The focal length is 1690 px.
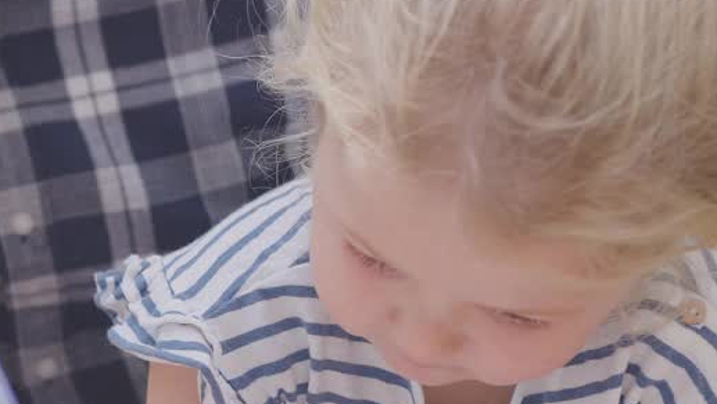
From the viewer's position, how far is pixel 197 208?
1.58m

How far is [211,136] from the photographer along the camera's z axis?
1.59m

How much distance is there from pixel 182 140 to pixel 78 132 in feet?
0.32

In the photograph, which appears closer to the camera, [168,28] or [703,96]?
[703,96]

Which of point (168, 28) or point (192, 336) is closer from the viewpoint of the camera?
point (192, 336)

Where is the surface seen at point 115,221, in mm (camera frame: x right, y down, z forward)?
(-227, 18, 1575)

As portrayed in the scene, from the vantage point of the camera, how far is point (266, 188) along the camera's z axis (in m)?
1.60

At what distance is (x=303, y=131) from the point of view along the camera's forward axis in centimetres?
118

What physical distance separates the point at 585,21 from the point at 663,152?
0.08 metres

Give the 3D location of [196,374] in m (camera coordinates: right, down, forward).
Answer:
(-0.10, 0.11, 1.08)

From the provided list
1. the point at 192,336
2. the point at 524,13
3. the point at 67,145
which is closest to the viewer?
the point at 524,13

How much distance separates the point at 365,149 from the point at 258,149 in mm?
652

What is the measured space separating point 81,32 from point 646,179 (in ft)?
2.73

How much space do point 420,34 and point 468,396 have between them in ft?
1.11

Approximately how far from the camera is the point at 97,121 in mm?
1585

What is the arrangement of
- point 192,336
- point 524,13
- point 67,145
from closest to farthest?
point 524,13 → point 192,336 → point 67,145

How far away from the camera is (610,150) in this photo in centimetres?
87

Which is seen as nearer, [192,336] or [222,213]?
[192,336]

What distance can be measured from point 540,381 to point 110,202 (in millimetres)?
601

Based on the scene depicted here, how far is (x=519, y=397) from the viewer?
1101 millimetres

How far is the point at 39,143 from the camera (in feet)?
5.16

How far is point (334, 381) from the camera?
3.65 ft

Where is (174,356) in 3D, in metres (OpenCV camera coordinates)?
(-0.11, 0.10, 1.04)
